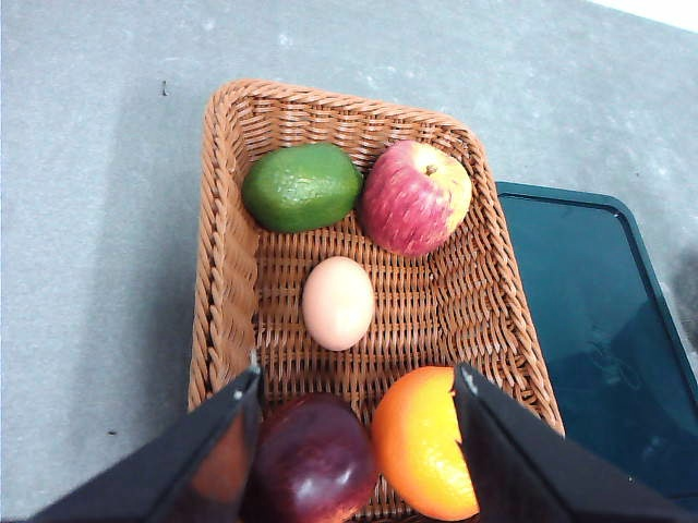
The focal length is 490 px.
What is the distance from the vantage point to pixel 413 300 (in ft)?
1.15

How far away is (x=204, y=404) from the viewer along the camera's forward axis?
10.3 centimetres

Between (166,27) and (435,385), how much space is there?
1.188 ft

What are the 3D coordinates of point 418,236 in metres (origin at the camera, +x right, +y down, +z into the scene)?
(0.036, -0.015, 0.322)

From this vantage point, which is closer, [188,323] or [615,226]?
[188,323]

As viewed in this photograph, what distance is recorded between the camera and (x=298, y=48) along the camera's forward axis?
45.3 cm

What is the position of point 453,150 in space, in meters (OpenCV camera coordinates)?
(0.068, -0.083, 0.375)

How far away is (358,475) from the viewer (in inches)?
9.03

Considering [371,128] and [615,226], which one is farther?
[615,226]

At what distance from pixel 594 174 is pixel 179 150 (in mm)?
395

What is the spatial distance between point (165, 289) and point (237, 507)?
0.23 metres

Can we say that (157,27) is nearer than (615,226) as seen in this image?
Yes

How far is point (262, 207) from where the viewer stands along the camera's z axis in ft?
1.00

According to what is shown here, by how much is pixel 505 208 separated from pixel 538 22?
31.6 centimetres

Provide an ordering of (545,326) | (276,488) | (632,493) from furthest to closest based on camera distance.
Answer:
(545,326), (276,488), (632,493)

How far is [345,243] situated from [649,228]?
32.5 centimetres

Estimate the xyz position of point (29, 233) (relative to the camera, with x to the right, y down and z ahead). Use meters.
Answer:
(-0.201, -0.016, 0.301)

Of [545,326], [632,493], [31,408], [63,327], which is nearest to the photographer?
[632,493]

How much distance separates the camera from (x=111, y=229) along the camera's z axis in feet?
1.04

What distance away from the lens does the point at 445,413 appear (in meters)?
0.26

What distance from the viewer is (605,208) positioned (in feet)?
1.56

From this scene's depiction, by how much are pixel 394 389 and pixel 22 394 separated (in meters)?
0.20

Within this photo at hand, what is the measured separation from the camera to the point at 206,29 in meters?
0.43
